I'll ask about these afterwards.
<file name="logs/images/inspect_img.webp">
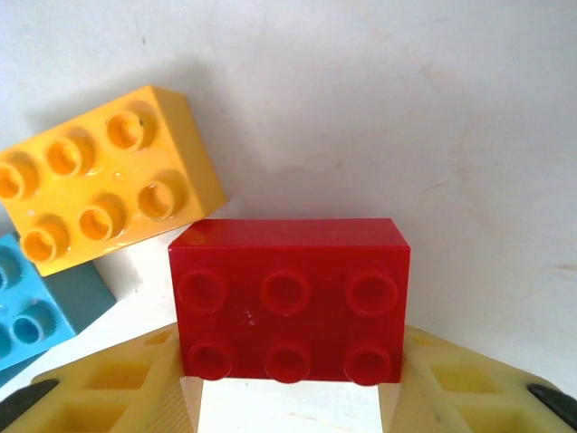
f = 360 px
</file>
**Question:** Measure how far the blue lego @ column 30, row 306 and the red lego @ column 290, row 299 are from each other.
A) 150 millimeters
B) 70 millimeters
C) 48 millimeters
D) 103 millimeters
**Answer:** B

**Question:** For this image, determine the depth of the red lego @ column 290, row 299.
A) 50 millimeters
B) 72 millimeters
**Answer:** B

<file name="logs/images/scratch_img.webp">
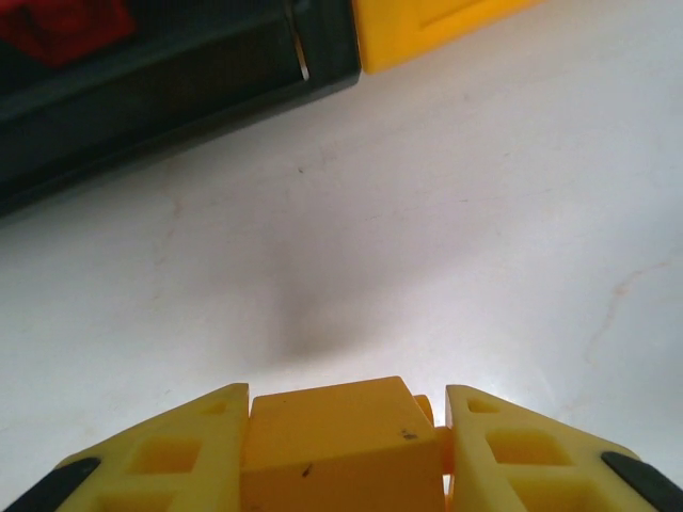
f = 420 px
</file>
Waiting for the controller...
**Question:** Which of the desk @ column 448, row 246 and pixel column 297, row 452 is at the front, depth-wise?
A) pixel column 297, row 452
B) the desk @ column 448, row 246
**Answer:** A

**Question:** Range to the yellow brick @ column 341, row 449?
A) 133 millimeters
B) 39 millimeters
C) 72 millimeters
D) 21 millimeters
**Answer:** C

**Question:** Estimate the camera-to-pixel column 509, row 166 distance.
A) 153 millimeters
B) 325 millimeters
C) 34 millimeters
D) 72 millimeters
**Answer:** A

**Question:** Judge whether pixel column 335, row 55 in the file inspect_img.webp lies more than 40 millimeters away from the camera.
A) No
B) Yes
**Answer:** B

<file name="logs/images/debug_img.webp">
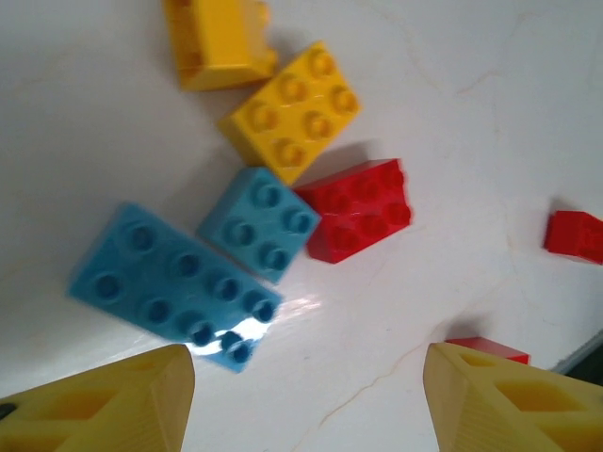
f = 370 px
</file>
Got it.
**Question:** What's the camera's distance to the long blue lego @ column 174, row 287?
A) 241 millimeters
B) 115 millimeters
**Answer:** B

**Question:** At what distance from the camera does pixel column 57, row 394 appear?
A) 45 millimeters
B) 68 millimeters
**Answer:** B

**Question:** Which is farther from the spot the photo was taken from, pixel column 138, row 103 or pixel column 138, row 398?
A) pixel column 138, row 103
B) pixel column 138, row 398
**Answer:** A

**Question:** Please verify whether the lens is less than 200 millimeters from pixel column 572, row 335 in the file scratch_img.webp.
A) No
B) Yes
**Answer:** B

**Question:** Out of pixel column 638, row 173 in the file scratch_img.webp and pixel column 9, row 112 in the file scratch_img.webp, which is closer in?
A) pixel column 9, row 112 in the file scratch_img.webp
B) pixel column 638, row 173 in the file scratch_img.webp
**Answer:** A

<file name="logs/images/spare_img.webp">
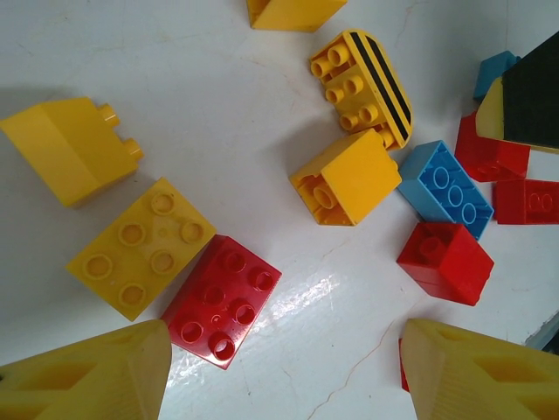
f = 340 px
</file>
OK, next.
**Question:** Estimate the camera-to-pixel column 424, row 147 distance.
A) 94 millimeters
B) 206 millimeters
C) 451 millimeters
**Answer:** B

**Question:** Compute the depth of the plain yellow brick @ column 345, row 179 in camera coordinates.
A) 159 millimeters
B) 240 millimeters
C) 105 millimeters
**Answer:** A

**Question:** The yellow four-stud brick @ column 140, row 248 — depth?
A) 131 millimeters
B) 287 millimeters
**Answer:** A

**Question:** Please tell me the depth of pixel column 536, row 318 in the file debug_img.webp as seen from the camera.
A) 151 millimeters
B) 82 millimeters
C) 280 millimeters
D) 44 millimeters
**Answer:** C

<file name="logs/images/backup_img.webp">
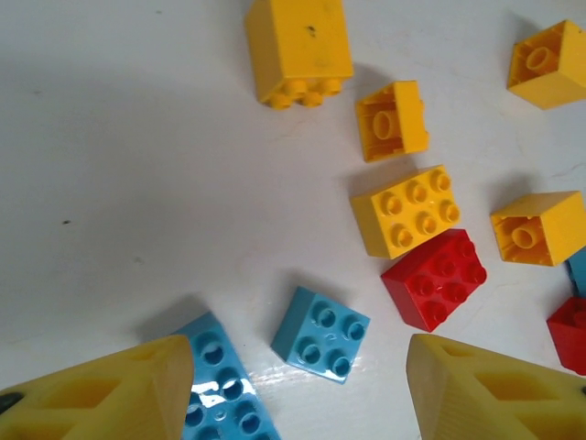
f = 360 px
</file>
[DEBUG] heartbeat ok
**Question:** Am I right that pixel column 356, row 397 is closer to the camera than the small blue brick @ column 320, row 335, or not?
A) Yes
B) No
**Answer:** B

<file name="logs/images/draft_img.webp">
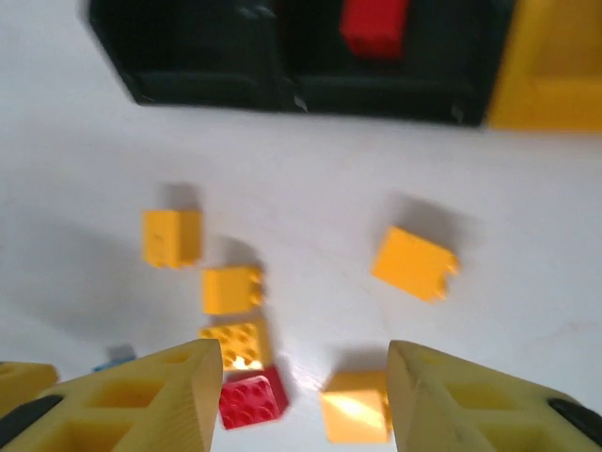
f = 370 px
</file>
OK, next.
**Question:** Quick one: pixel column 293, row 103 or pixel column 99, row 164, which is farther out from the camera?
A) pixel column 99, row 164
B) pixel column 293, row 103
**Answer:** A

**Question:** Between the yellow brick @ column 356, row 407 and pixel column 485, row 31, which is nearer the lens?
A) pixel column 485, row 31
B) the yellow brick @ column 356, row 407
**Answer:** A

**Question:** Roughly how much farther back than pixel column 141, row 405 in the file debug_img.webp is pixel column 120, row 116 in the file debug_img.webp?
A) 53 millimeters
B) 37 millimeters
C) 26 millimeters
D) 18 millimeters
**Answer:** A

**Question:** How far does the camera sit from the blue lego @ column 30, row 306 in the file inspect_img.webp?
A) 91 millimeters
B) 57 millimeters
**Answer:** A

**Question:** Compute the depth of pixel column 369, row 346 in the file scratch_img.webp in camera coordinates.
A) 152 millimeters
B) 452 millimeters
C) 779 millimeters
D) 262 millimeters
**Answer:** A

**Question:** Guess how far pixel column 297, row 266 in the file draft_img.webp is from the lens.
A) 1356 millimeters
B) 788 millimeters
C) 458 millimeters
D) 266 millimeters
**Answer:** D

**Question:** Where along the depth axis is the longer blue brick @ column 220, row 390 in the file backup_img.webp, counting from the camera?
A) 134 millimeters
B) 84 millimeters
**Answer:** A

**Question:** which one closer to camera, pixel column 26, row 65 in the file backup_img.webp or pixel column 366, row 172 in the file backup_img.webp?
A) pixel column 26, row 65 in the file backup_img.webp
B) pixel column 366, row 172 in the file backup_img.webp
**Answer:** A

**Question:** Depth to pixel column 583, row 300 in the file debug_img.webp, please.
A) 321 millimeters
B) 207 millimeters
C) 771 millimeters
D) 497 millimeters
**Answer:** A

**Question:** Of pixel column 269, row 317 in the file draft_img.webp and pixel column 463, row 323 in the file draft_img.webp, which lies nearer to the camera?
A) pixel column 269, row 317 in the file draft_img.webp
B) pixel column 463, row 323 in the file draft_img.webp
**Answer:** B

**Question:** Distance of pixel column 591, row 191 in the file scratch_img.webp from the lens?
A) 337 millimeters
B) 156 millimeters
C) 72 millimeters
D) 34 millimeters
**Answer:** B

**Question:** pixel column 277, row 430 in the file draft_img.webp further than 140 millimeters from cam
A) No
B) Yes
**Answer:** B

